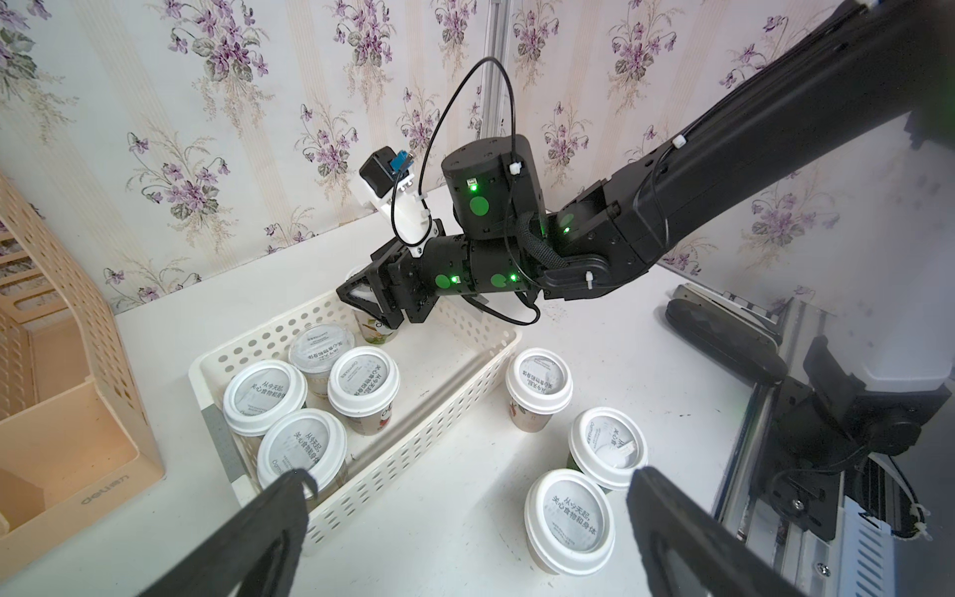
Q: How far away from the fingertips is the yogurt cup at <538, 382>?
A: About 28.9 cm.
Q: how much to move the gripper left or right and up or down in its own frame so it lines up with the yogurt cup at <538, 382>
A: 7.5 cm to the right, 16.2 cm down.
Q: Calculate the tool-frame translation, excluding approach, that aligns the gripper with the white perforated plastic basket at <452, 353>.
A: 2.6 cm to the left, 19.1 cm down.
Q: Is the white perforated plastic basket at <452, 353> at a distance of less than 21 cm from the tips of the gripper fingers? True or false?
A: false
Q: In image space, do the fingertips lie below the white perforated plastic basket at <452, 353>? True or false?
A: True.
